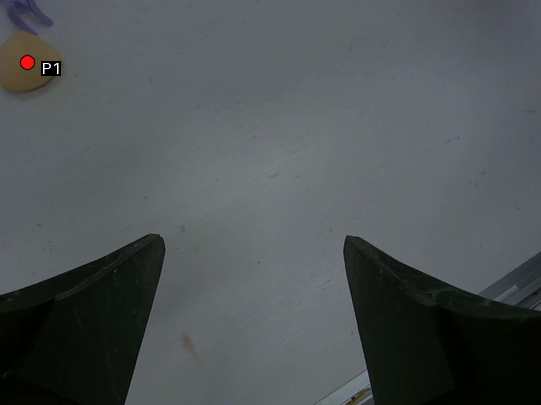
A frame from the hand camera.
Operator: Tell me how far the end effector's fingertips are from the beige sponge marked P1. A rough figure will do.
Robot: 275 mm
